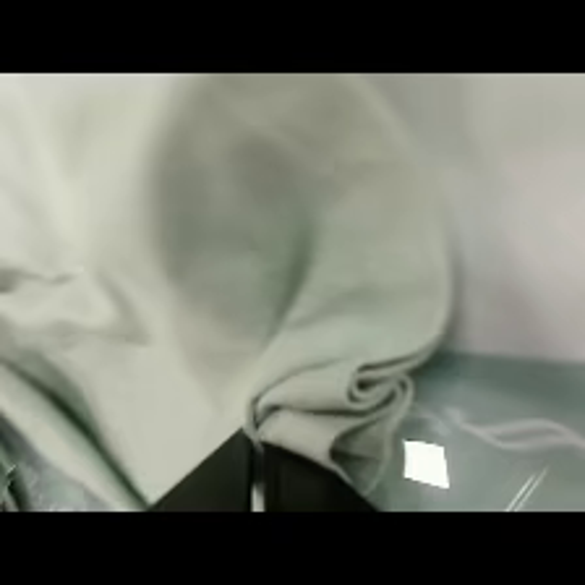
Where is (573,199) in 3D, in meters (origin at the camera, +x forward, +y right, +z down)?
(0.110, 0.058, -0.023)

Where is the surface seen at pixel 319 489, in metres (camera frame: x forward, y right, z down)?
(0.141, 0.016, 0.039)

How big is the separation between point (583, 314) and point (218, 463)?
0.092 meters

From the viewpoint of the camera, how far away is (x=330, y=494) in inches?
5.43

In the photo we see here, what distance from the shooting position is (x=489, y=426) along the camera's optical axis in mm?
145

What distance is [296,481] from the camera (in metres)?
0.147

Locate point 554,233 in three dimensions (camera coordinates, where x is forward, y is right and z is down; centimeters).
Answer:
(11.5, 5.8, -1.8)

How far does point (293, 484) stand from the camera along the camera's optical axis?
0.146m

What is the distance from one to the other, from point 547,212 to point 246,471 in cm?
9.2

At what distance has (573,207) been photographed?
0.363ft

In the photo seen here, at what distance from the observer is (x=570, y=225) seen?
0.369 feet

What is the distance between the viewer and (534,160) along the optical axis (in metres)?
0.112

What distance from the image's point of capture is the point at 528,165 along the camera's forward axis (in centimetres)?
11.3

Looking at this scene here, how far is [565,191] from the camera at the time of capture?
11.0 centimetres
